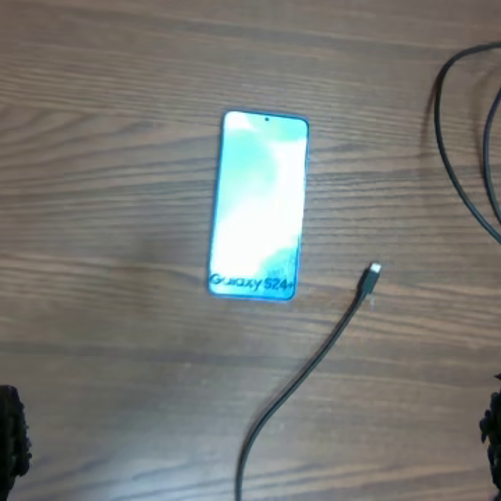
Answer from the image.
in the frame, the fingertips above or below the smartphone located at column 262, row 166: below
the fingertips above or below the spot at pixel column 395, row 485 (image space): above
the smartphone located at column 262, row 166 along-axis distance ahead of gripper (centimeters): 30.5
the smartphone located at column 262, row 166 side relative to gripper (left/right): right
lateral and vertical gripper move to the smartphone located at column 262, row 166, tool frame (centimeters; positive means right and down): [1.6, 3.2]
